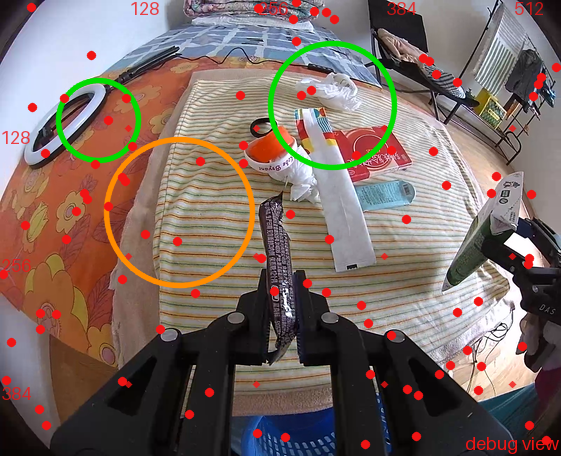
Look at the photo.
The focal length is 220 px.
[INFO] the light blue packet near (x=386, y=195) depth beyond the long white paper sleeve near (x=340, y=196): 3.4 cm
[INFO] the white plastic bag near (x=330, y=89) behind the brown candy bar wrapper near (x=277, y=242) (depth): 17.0 cm
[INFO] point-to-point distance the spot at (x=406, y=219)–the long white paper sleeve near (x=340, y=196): 10.8 cm
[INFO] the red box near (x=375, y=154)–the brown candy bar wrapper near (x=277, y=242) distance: 22.1 cm
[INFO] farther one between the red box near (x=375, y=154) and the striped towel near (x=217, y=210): the red box
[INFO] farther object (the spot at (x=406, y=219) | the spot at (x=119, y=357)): the spot at (x=406, y=219)
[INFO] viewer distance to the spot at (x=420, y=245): 22.7 cm
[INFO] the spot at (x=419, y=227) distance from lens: 24.1 cm
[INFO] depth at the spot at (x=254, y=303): 8.6 cm
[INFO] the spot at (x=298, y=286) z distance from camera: 9.6 cm
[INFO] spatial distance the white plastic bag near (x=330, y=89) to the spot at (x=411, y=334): 33.7 cm
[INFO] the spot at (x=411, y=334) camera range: 17.6 cm
